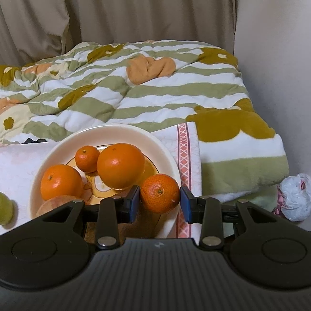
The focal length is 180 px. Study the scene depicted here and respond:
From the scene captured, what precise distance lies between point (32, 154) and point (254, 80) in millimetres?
977

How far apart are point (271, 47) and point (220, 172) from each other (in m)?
0.632

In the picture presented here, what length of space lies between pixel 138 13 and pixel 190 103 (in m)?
0.883

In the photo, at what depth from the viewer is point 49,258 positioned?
0.044 meters

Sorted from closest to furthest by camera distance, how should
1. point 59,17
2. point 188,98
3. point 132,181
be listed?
point 132,181
point 188,98
point 59,17

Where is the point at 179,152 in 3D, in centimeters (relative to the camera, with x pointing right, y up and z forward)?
(3.5, 0.4, 25.9)

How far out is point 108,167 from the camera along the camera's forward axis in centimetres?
19.7

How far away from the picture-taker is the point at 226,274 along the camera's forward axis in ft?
0.134

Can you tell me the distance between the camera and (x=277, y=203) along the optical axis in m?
0.484

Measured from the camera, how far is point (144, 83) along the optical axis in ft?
2.288

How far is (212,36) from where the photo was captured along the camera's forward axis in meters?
1.024

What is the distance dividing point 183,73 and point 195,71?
1.98 inches

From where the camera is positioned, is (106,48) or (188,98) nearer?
(188,98)

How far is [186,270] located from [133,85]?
72.7cm

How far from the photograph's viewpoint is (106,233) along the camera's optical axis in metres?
0.065

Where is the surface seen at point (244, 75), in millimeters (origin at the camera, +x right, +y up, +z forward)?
(522, 467, 877)

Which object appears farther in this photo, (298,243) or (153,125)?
(153,125)

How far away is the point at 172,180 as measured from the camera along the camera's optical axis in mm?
141

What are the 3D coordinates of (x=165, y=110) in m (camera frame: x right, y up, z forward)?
(0.030, 0.130, 0.510)

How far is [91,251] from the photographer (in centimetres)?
5.3

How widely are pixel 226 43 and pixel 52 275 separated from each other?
4.267 feet

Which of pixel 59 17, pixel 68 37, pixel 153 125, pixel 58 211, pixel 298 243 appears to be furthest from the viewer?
pixel 68 37
